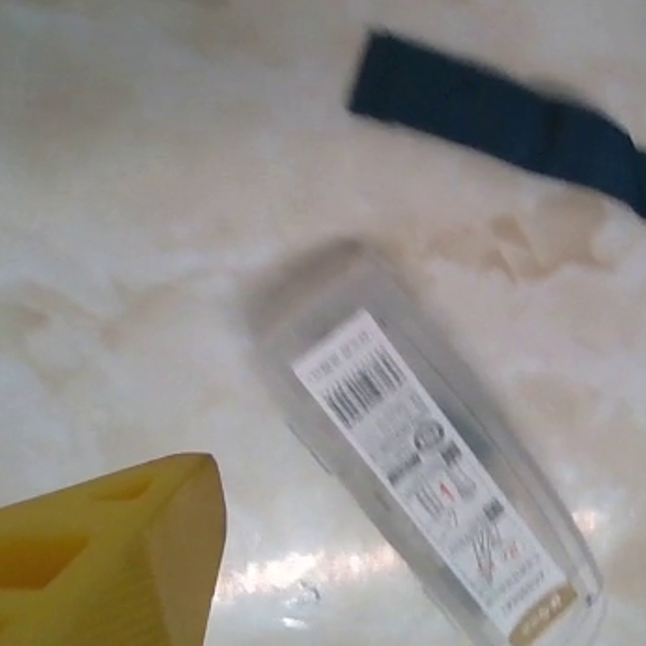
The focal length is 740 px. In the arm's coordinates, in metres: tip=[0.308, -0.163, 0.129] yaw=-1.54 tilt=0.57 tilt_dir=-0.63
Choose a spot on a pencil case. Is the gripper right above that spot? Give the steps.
Pencil case: pixel (430, 454)
Spot straight below the gripper: (295, 356)
Gap right in the image: about 0.036 m
Gap up in the image: about -0.028 m
Image right, in the arm's axes = (cos(yaw), sin(yaw)) = (cos(-1.54), sin(-1.54)) = (0.031, -1.000)
Image up, in the arm's axes = (-sin(yaw), cos(yaw)) = (1.000, 0.031)
Move = gap right * image right + gap up * image up = 0.036 * (0.031, -1.000) + (-0.028) * (1.000, 0.031) = (-0.027, -0.037) m
Target = tip + move = (0.308, -0.163) + (-0.027, -0.037) = (0.281, -0.200) m
Distance to move = sqrt((-0.027)^2 + (-0.037)^2) = 0.046 m
Lined up (within 0.02 m)? 0.046 >= 0.02, so no
